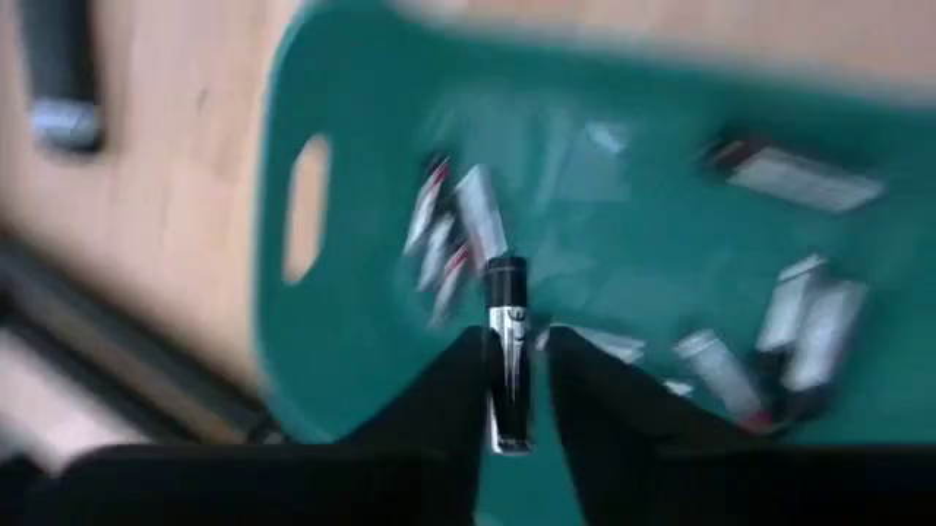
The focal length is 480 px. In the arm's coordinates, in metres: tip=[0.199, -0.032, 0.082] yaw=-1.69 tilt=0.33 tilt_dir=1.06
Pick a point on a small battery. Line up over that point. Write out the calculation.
Small battery: pixel (829, 320)
Where the gripper would land: (516, 351)
Error right in the picture ≈ 0.094 m
Error up in the picture ≈ -0.013 m, after correcting for the viewing angle (in raw pixels, the point is above the landing spot)
Picture right, in the arm's axes = (cos(yaw), sin(yaw)) = (cos(-1.69), sin(-1.69)) = (-0.119, -0.993)
Picture up, in the arm's axes = (-sin(yaw), cos(yaw)) = (0.993, -0.119)
Move = error right · picture right + error up · picture up = 0.094 · (-0.119, -0.993) + (-0.013) · (0.993, -0.119) = (-0.024, -0.092) m
Goal = tip + move = (0.199, -0.032) + (-0.024, -0.092) = (0.175, -0.124) m
Length of the move = √((-0.024)² + (-0.092)²) = 0.095 m
Lined up to begin with (within 0.02 m)? 0.095 ≥ 0.02, so no
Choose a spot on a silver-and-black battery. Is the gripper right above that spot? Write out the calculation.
Silver-and-black battery: pixel (505, 269)
Where the gripper would land: (516, 351)
Error right in the picture ≈ -0.002 m
Error up in the picture ≈ 0.019 m
Picture right, in the arm's axes = (cos(yaw), sin(yaw)) = (cos(-1.69), sin(-1.69)) = (-0.119, -0.993)
Picture up, in the arm's axes = (-sin(yaw), cos(yaw)) = (0.993, -0.119)
Move = error right · picture right + error up · picture up = -0.002 · (-0.119, -0.993) + 0.019 · (0.993, -0.119) = (0.019, 0.000) m
Goal = tip + move = (0.199, -0.032) + (0.019, 0.000) = (0.218, -0.032) m
Length of the move = √(0.019² + 0.000²) = 0.019 m
Lined up (within 0.02 m)? 0.019 < 0.02, so yes
